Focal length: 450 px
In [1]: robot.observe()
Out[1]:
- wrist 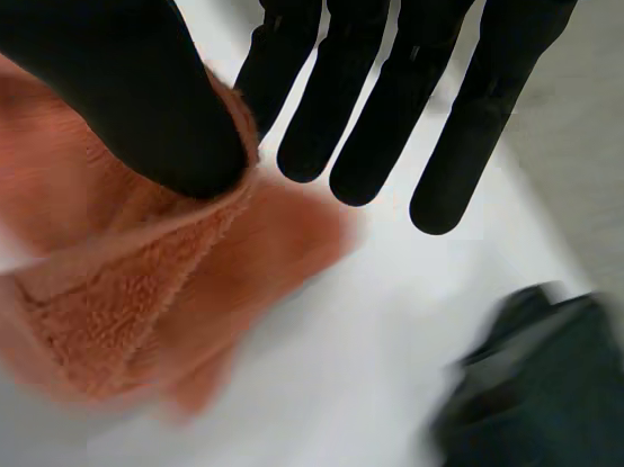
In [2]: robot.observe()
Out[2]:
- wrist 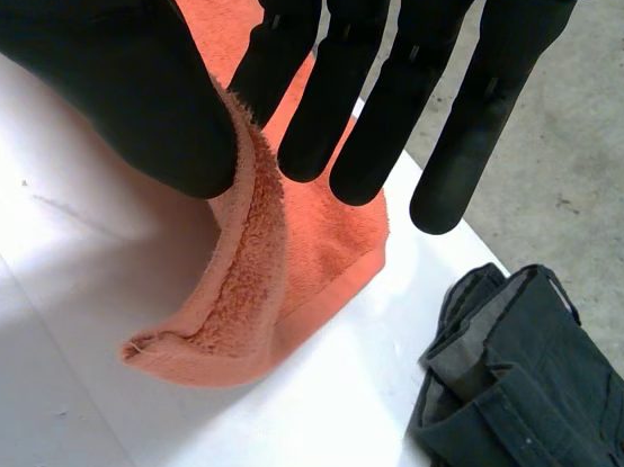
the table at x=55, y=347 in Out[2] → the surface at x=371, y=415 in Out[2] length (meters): 0.15
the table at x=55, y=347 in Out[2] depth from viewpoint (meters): 0.15
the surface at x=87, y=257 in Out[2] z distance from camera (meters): 0.17
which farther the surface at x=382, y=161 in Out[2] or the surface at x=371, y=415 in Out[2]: surface at x=371, y=415 in Out[2]
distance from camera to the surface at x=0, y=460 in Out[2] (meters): 0.12
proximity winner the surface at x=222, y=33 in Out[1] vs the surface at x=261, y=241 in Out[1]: surface at x=261, y=241 in Out[1]
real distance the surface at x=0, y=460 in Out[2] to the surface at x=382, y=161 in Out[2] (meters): 0.13
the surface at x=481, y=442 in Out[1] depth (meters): 0.23
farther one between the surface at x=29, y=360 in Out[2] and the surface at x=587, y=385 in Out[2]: surface at x=587, y=385 in Out[2]
